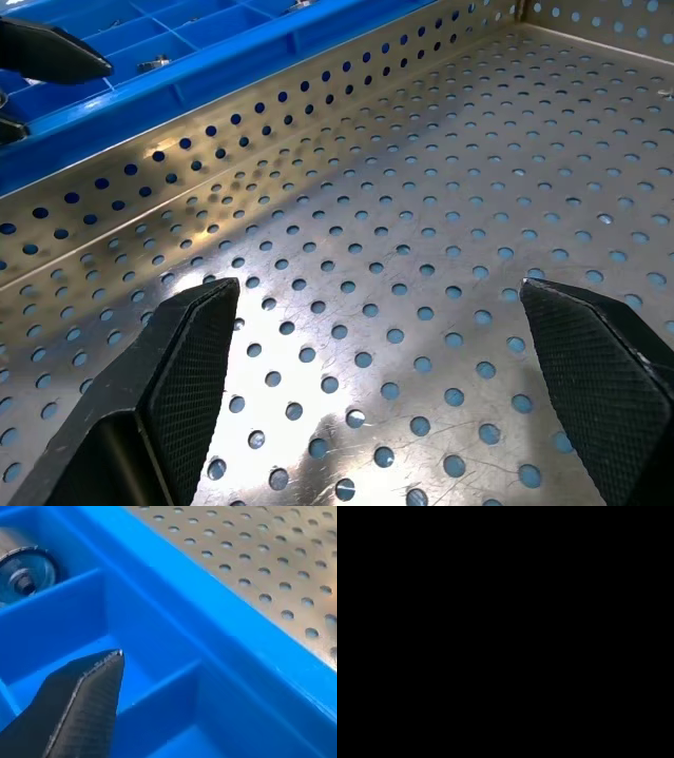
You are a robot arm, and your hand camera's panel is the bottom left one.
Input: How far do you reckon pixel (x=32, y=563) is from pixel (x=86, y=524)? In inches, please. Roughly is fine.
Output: approximately 1 in
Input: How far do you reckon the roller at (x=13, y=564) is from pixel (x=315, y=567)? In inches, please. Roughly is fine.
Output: approximately 6 in
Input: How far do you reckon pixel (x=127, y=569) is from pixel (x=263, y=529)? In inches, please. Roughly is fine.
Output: approximately 5 in
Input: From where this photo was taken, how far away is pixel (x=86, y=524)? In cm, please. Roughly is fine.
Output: approximately 16 cm
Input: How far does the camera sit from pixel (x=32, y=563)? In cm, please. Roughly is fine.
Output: approximately 17 cm
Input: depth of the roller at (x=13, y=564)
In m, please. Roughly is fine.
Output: approximately 0.17 m
